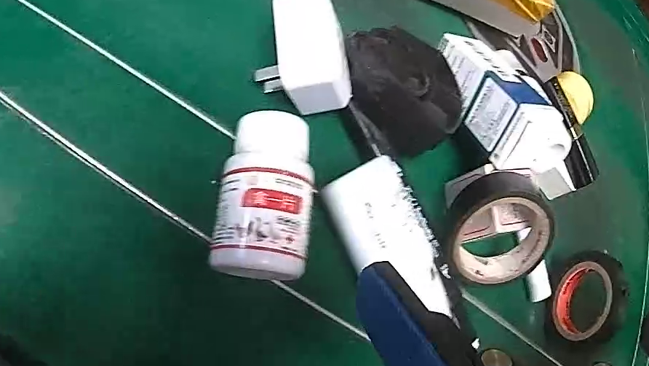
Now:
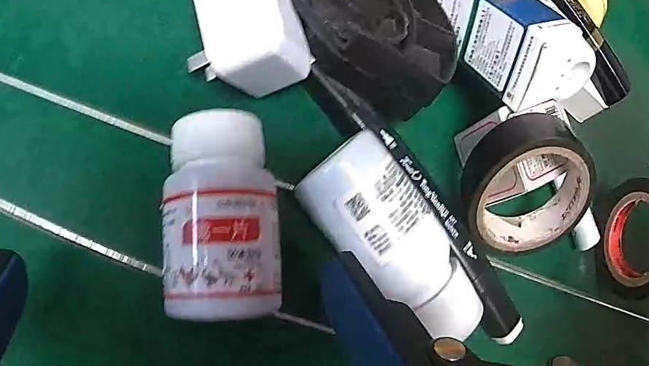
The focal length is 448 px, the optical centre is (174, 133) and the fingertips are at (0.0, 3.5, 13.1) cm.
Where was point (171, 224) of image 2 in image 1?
[233, 190]
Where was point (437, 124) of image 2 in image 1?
[434, 167]
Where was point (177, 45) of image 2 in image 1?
[247, 57]
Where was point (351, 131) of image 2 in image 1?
[367, 157]
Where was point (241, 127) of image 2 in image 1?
[298, 130]
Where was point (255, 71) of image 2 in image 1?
[310, 92]
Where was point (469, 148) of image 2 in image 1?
[456, 192]
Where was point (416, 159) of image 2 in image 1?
[414, 190]
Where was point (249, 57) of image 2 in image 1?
[311, 82]
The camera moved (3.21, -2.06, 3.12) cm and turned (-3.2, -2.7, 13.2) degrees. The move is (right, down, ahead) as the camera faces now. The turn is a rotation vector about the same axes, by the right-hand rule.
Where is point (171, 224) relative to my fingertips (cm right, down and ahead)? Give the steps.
In image 1: (233, 190)
Lens distortion: small
With the camera's turn undone = (233, 190) rotated by (3.2, 2.7, -13.2) degrees = (263, 148)
Shift in x = 263 - 171 = 92 px
Pixels from centre = 263 - 174 = 89 px
Depth = (focal length * move right - pixels from centre * move ahead) / shift = (448 * 3.21 - 89 * 3.12) / 92 = (1438.08 - 277.68) / 92 = 1160.4 / 92 = 12.6 cm
Right of the camera = (x - centre x) * depth / focal length = (171 - 174) * 12.6 / 448 = -0.1 cm
Down from the camera = (y - centre y) * depth / focal length = (224 - 133) * 12.6 / 448 = 2.6 cm
Offset = (right, down, depth) - fingertips = (-0.1, 2.6, 12.6) - (0.0, 3.5, 13.1) = (-0.1, -0.9, -0.5) cm
Between the fingers? yes
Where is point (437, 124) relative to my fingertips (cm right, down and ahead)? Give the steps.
In image 1: (434, 167)
Lens distortion: large, but it mostly cancels out here
With the camera's turn undone = (434, 167) rotated by (3.2, 2.7, -13.2) degrees = (461, 78)
Shift in y = 78 - 124 = -46 px
Pixels from centre = 78 - 133 = -55 px
Depth = (focal length * move down - pixels from centre * move ahead) / shift = (448 * (-2.06) - (-55) * 3.12) / (-46) = (-922.88 - (-171.6)) / (-46) = -751.28 / (-46) = 16.3 cm
Right of the camera ≈ 10.9 cm
Down from the camera ≈ -0.4 cm
Offset = (right, down, depth) - fingertips = (10.9, -0.4, 16.3) - (0.0, 3.5, 13.1) = (10.9, -3.9, 3.2) cm
Between the fingers? no
